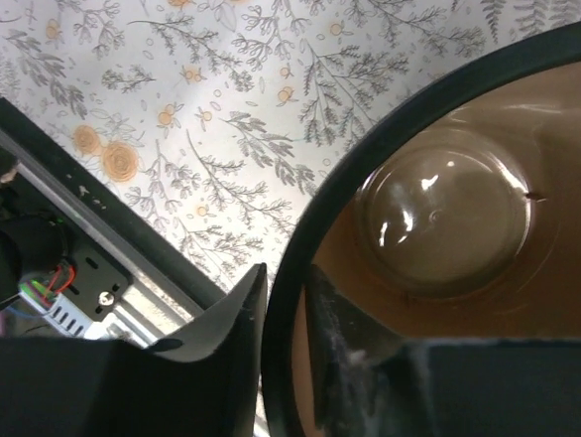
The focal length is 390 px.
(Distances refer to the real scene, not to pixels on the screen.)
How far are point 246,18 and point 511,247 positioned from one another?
0.902 feet

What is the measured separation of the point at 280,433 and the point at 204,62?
314 mm

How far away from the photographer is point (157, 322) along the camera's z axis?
0.411m

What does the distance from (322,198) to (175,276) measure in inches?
13.32

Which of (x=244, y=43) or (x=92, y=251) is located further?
(x=92, y=251)

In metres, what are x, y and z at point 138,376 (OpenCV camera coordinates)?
(-0.014, 0.014, 0.035)

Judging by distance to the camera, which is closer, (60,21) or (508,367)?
(508,367)

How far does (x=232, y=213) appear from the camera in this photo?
372mm

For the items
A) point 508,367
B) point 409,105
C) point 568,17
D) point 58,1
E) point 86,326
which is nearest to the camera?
point 508,367

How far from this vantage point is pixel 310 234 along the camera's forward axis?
0.362 ft

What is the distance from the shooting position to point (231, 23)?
13.19 inches

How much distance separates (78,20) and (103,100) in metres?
0.076

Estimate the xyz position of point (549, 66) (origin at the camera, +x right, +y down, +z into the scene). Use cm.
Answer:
(6.1, -3.6, 9.1)

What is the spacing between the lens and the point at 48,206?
39.7 centimetres

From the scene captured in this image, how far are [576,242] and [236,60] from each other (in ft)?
0.937

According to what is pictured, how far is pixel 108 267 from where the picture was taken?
1.301 feet

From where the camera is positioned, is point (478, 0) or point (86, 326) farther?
point (86, 326)

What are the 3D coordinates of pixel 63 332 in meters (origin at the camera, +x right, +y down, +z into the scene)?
(-0.255, 0.128, 0.431)

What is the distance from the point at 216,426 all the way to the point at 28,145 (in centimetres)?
44.1

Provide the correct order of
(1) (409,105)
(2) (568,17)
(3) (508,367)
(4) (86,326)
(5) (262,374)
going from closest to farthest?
(3) (508,367) < (1) (409,105) < (5) (262,374) < (2) (568,17) < (4) (86,326)

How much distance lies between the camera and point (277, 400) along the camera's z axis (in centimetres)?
12.3

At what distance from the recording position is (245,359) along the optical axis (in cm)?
8.5

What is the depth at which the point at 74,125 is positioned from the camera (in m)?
0.380
